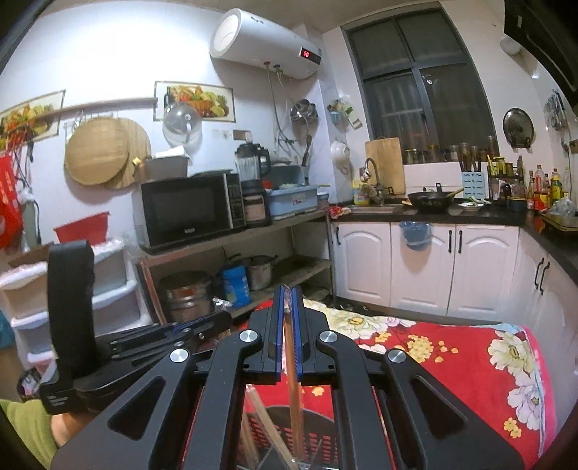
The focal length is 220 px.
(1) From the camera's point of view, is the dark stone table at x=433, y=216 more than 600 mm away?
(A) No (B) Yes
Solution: (B)
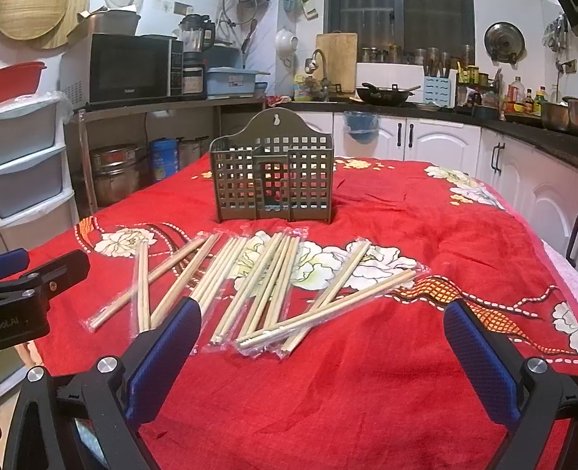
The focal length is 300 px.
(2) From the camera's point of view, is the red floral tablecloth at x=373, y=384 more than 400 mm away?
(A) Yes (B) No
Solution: (B)
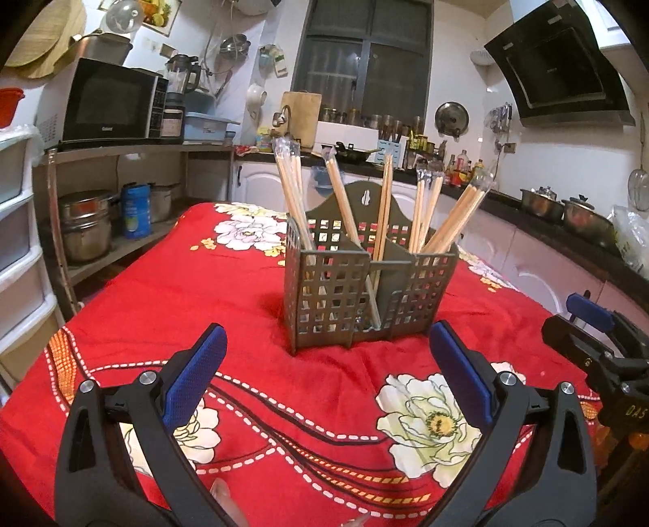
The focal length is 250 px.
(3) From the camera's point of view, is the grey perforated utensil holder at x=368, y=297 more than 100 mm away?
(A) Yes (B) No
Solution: (A)
